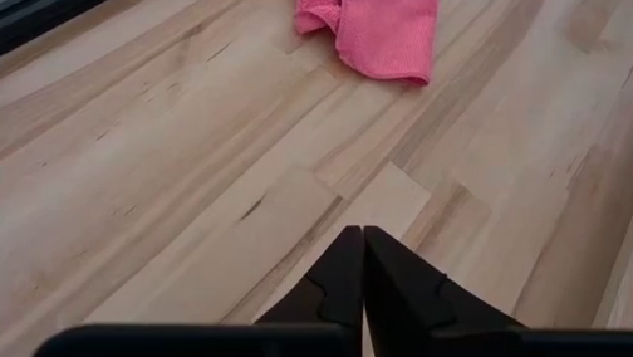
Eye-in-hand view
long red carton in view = False
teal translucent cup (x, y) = Not in frame
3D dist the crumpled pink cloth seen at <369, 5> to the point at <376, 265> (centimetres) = 31.7
